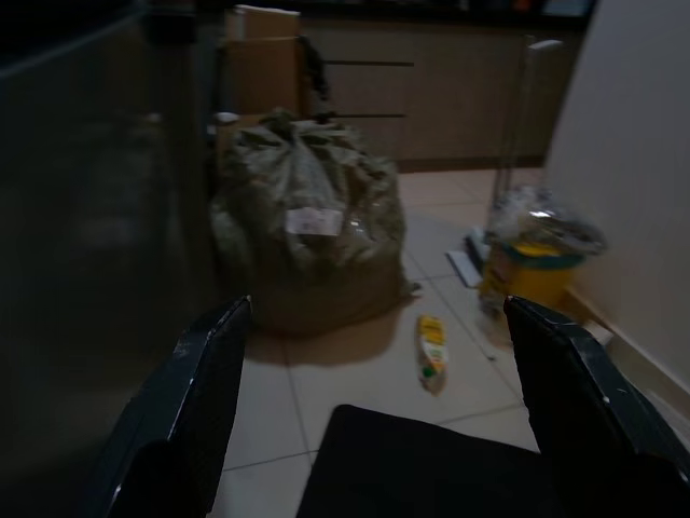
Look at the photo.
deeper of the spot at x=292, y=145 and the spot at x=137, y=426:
the spot at x=292, y=145
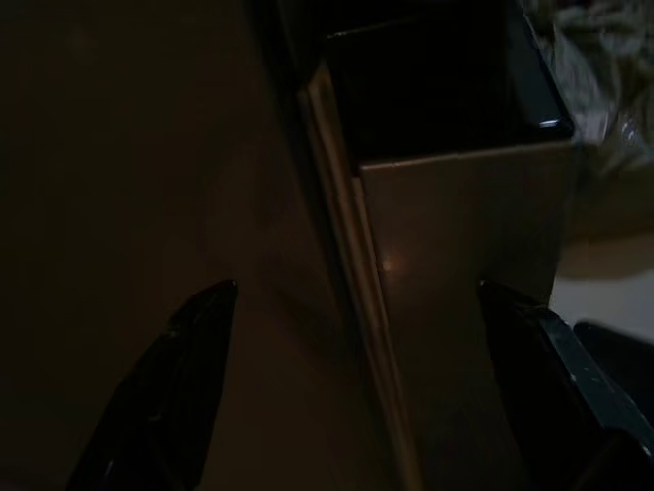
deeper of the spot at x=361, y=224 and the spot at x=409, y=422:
the spot at x=409, y=422
